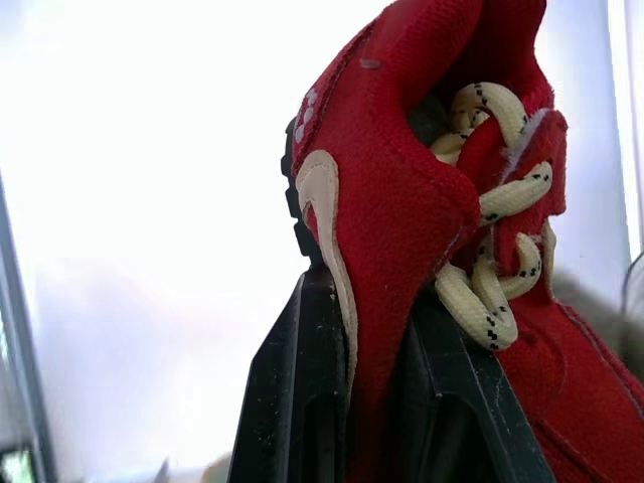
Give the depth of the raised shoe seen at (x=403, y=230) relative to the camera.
6.3 centimetres
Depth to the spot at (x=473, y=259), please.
7.4 centimetres
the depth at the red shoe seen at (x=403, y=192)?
6.3 centimetres
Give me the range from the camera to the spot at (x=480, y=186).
7.5 centimetres
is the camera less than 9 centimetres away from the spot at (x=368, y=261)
yes
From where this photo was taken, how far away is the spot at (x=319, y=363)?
6.1 centimetres
